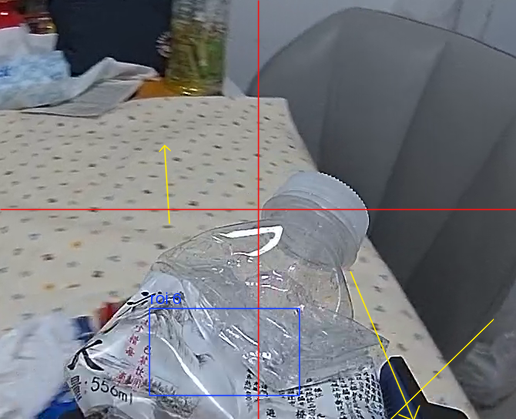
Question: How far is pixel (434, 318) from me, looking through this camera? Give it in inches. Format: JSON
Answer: {"value_in": 23.8}

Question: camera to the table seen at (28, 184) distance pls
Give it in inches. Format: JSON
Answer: {"value_in": 16.7}

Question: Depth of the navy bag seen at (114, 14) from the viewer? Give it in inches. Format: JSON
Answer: {"value_in": 25.7}

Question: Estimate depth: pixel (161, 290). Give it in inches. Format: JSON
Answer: {"value_in": 4.3}

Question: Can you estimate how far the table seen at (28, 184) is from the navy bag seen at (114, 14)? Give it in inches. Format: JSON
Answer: {"value_in": 13.9}

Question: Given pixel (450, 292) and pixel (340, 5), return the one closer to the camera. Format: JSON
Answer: {"value": "pixel (450, 292)"}

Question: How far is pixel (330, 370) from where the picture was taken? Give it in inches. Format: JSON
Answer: {"value_in": 4.3}

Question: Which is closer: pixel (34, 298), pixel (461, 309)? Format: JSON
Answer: {"value": "pixel (34, 298)"}

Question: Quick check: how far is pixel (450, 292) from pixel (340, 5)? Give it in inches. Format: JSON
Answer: {"value_in": 32.2}

